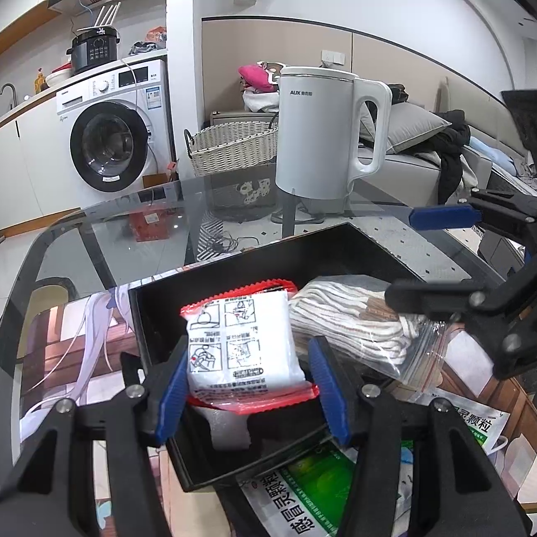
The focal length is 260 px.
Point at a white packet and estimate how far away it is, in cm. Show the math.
Position in the image: (245, 344)
Edge pixels: (188, 357), (293, 340)
Size in pixels = sqrt((293 - 188)^2 + (357 - 340)^2) = 106 px
Real size ≈ 4.6 cm
Depth = focal length * real size / size in pixels = 260 * 4.6 / 106 = 11.3 cm
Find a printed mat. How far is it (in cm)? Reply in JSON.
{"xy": [60, 340], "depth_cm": 19.5}
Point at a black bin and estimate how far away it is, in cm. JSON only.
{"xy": [338, 249], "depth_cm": 20.7}
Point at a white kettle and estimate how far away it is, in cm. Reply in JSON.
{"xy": [321, 136], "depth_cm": 34.7}
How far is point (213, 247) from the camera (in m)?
0.322
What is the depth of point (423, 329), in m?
0.117
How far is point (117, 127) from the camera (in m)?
1.004
